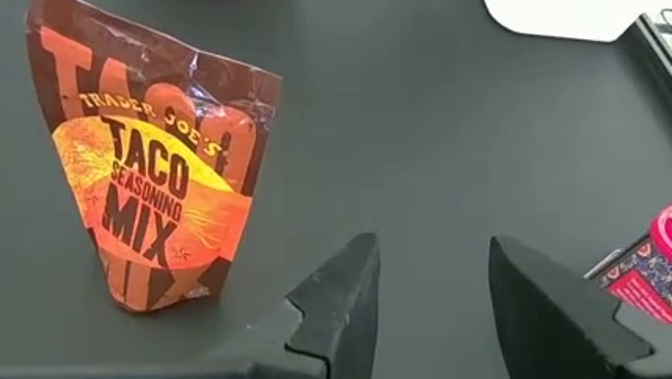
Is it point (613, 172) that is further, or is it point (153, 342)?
point (613, 172)

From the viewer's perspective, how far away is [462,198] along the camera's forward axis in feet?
0.94

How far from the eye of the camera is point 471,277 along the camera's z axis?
259 mm

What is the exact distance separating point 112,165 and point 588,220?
255 mm

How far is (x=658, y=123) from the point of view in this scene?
0.36m

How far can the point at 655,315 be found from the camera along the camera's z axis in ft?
0.68

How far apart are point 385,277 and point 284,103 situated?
0.401 feet

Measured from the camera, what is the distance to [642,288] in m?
0.21

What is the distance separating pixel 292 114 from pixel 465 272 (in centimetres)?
13.4

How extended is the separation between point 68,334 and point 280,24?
0.22m

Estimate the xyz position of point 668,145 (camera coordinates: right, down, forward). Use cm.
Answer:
(24.1, -3.2, 34.4)

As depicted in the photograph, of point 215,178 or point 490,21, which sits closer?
point 215,178

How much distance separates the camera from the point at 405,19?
0.37m

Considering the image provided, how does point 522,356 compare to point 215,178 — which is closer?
point 522,356

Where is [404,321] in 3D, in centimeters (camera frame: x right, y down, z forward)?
(3.3, 6.2, 24.1)

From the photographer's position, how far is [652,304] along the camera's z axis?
0.675ft

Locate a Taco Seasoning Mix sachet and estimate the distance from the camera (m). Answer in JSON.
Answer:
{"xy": [153, 183], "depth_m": 0.182}

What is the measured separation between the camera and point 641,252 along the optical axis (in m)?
0.20
